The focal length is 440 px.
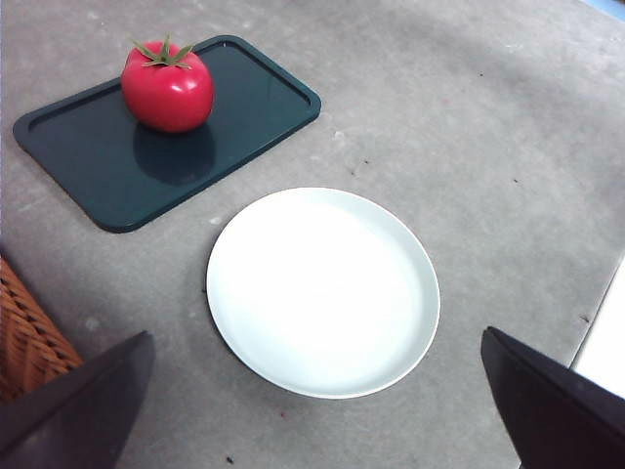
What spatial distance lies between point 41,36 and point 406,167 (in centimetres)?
42.3

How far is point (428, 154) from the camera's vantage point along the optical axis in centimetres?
48.2

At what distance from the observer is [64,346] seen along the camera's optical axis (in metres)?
0.251

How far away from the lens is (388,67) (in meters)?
0.562

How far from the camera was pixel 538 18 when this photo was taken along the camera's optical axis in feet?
2.336

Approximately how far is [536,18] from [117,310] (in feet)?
2.439

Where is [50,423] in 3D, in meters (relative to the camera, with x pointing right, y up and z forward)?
(-0.050, -0.035, 0.082)

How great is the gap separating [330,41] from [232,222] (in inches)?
12.86

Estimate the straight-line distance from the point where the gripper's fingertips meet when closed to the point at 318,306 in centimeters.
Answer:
23.1

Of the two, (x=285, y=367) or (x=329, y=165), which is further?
(x=329, y=165)

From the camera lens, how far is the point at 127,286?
13.34 inches

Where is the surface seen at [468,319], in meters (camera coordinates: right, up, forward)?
(0.125, -0.071, 0.374)

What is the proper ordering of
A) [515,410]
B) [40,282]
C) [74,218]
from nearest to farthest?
[515,410] < [40,282] < [74,218]

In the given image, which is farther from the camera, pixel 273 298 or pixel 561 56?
pixel 561 56

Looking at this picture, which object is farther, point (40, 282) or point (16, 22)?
point (16, 22)

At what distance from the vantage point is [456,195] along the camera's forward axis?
1.488 feet

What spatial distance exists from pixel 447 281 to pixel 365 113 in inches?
8.66

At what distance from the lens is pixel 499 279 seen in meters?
0.402

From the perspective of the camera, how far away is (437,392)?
33.3 centimetres

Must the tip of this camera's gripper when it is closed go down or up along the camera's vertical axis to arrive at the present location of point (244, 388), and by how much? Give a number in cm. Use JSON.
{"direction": "down", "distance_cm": 7.8}

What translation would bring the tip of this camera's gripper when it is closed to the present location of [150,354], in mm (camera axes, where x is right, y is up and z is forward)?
(-48, -3, 1)

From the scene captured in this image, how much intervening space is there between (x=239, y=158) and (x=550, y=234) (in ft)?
1.037

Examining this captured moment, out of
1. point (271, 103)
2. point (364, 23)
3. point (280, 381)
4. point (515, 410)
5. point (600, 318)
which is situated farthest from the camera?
point (364, 23)

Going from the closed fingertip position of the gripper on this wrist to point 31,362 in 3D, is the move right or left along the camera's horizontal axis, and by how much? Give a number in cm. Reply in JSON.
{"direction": "left", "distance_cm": 16.4}

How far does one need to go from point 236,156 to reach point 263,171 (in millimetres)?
29

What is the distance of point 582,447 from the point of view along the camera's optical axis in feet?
0.268

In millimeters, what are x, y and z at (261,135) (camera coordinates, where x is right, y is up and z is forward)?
(-59, 101, 449)
